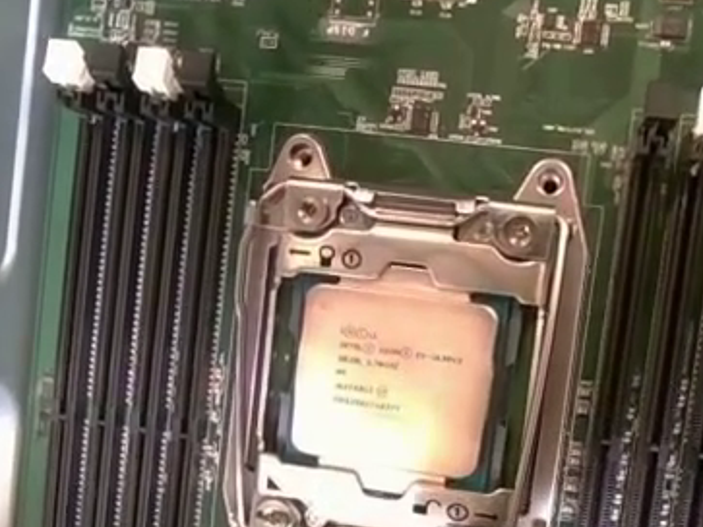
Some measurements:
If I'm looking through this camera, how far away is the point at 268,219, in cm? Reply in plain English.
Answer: About 17.4 cm.
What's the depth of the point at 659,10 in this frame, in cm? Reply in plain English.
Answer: That's 16.2 cm.
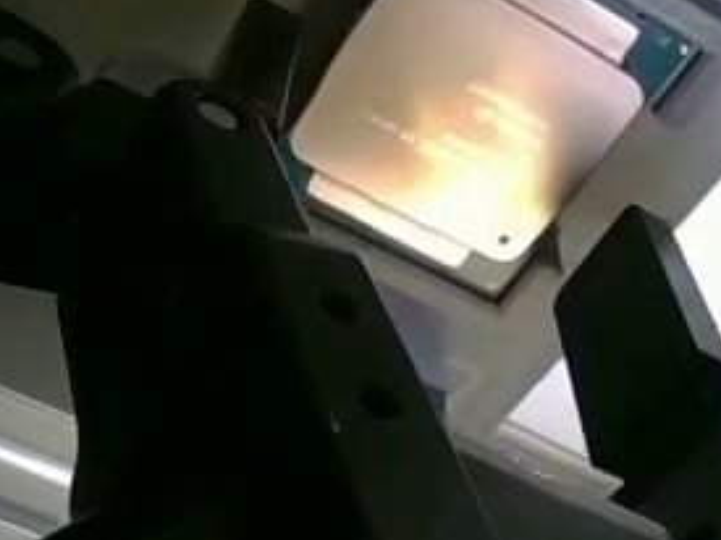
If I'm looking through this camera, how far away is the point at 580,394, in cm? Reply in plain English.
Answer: About 13.7 cm.
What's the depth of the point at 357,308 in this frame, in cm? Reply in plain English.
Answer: That's 8.7 cm.
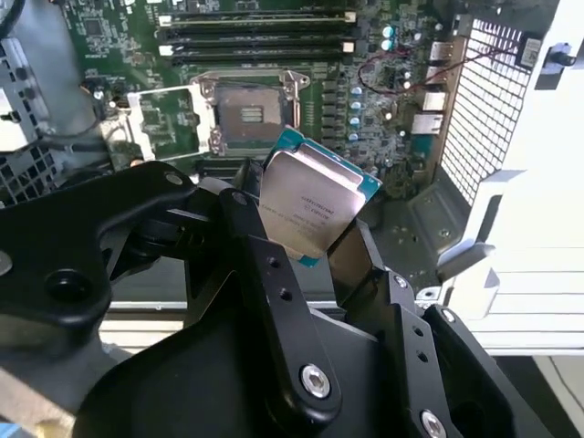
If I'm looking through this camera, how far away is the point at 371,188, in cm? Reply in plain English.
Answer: About 14.3 cm.
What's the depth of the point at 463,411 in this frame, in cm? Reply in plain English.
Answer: That's 9.5 cm.
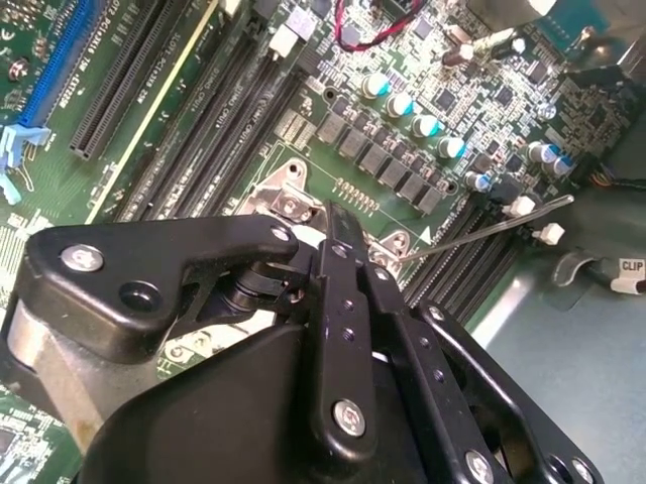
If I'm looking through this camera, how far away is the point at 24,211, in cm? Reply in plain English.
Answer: About 14.7 cm.
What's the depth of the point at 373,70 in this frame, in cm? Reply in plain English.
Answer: That's 15.4 cm.
